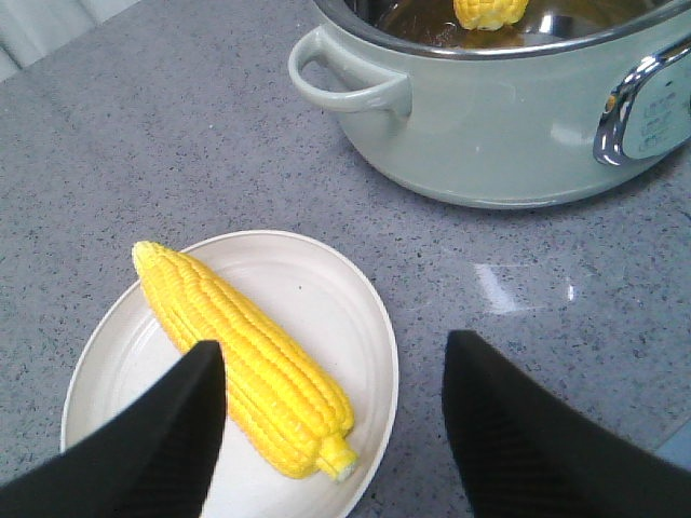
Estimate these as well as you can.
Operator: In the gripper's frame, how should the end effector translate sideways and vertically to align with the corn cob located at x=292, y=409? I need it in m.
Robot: left: 0.018 m / down: 0.104 m
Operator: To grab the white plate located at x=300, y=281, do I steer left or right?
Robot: left
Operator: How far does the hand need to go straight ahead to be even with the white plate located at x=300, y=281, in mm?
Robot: 209 mm
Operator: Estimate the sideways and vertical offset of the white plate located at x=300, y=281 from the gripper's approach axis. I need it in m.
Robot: left: 0.017 m / down: 0.080 m
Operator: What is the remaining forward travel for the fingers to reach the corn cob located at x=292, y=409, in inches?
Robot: 4.5 in
